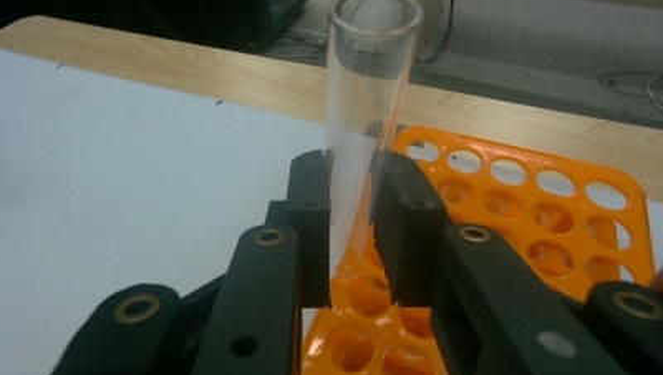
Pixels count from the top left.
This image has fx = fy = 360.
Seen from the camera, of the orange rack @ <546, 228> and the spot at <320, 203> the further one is the orange rack @ <546, 228>.
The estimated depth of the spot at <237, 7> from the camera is 1411 millimeters.
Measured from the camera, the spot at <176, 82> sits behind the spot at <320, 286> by 289 millimeters.
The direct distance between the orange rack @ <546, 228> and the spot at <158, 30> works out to 1566 millimeters.
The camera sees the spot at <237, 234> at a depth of 231 millimeters.
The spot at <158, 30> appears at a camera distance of 1377 millimeters.
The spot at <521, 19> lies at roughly 1705 millimeters from the camera.
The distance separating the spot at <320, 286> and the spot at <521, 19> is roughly 2026 millimeters.
